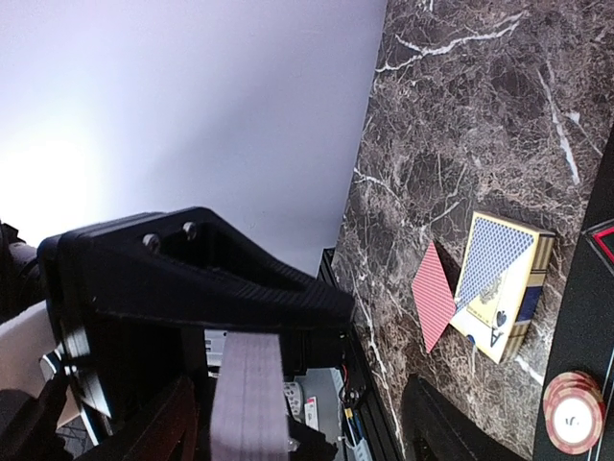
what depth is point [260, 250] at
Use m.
0.119 meters
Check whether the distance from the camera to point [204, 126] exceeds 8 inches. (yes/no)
yes
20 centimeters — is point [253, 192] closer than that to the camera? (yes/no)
no
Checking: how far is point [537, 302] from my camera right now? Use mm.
171 millimeters
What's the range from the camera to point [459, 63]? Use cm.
25.5 centimeters
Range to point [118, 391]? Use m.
0.095 meters
